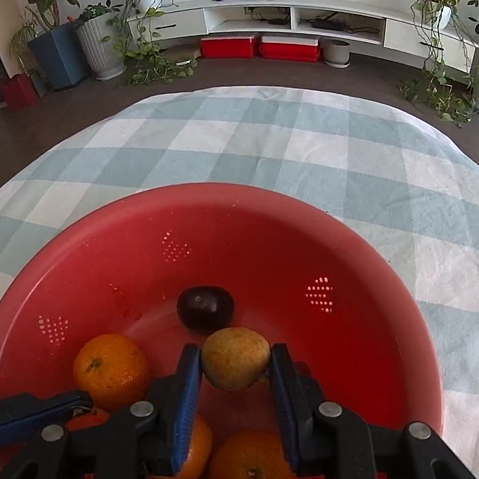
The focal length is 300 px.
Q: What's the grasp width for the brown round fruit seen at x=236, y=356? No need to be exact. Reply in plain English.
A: About 3 cm.
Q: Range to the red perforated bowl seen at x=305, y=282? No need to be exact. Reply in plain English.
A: Looks like 14 cm.
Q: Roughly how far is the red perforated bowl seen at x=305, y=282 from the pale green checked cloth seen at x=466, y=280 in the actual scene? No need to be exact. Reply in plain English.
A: Approximately 12 cm.
